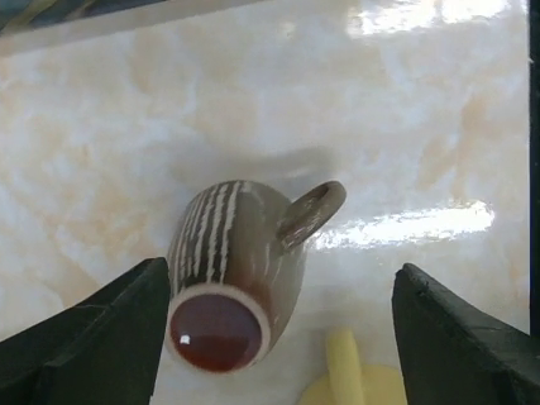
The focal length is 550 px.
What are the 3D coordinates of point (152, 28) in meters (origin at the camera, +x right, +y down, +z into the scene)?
(-0.054, -0.080, 0.252)

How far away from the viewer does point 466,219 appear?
271 mm

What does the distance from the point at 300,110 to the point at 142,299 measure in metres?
0.16

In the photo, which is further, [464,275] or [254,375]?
[254,375]

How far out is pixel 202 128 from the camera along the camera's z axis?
26.6 centimetres

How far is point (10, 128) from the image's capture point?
274 millimetres

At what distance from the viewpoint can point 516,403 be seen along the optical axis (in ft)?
0.23

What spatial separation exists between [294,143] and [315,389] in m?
0.14

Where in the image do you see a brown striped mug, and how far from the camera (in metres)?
(235, 270), 0.202 metres

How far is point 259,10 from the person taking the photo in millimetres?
246

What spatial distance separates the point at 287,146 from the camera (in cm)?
26.6

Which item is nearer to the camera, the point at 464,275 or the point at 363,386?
the point at 363,386

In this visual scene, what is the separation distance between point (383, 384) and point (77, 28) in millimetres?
229

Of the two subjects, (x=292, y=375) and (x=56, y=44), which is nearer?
(x=56, y=44)

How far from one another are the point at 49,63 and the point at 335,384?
7.98 inches

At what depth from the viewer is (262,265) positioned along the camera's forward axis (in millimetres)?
209

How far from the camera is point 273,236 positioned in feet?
0.74

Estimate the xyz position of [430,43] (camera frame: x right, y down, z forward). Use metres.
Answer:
(0.072, -0.071, 0.245)
